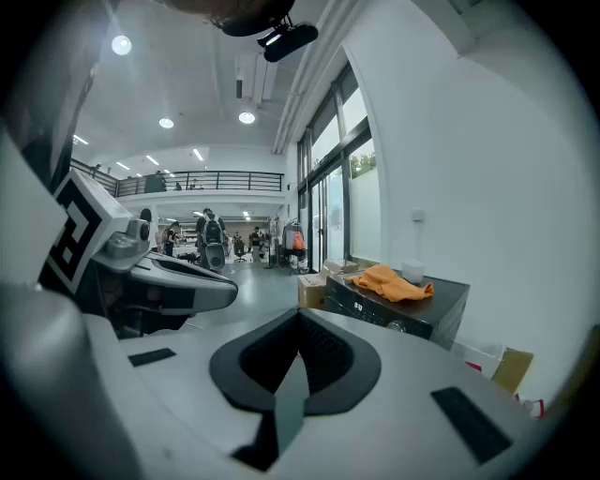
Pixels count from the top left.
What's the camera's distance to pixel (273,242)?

466 centimeters

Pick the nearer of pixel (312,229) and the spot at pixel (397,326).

the spot at pixel (397,326)

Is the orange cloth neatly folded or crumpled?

The orange cloth is crumpled.

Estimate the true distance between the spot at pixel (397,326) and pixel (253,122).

615 centimeters

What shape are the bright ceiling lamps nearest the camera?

They are round.

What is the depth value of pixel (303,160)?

422 centimeters

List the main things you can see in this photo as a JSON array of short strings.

["orange cloth", "black box or case", "cardboard box", "tall windows", "upper-level railing", "ceiling lights", "people in the background", "black and white square marker", "grey and black robotic gripper parts", "white wall"]

